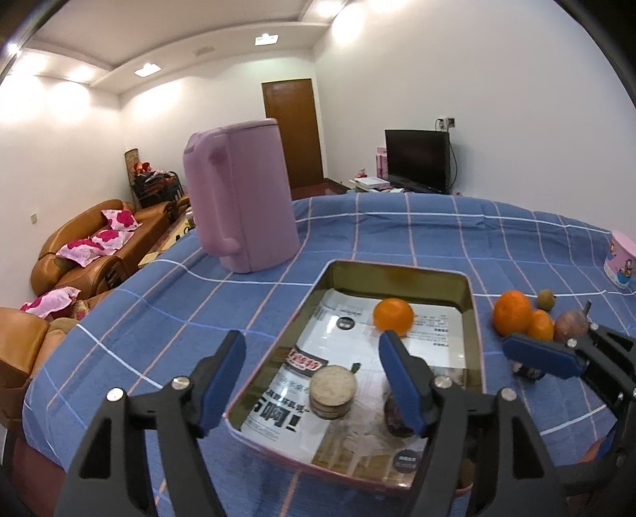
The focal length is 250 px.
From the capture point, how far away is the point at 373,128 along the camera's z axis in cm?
229.9

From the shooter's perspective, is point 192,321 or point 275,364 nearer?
point 275,364

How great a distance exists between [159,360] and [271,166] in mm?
282

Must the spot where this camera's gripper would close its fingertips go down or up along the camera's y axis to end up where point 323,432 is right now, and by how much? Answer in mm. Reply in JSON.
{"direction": "down", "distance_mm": 79}

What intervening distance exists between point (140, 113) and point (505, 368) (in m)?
4.96

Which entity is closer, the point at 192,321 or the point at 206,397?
the point at 206,397

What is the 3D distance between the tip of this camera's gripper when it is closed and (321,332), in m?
0.10

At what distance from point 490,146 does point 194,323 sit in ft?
5.39

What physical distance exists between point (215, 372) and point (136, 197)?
4.28 m

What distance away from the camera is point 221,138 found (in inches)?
9.78

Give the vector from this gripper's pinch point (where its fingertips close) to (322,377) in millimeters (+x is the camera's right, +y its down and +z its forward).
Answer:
(8, 38, 26)

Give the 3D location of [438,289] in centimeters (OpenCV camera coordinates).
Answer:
(13.3, 1.9, 22.9)

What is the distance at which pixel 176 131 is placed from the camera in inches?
124.05

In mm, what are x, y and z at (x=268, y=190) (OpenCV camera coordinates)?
(-59, -113, 321)

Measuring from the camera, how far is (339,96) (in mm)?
2763

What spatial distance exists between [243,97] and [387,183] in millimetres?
3058

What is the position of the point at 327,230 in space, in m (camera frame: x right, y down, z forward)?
(0.028, -0.072, 0.423)

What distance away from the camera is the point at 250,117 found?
342.0cm

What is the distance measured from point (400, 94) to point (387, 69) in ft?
1.07

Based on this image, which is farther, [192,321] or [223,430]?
[192,321]

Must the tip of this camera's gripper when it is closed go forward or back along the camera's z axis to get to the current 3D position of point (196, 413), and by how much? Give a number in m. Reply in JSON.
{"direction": "back", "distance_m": 0.069}

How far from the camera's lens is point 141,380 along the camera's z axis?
18.5 cm

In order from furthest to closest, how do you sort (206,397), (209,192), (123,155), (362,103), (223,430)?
(123,155)
(362,103)
(209,192)
(223,430)
(206,397)

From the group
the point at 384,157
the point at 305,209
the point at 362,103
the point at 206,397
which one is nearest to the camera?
the point at 206,397

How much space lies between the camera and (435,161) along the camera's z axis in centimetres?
140.3

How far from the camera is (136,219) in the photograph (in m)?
2.63

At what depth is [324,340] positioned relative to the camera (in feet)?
0.72
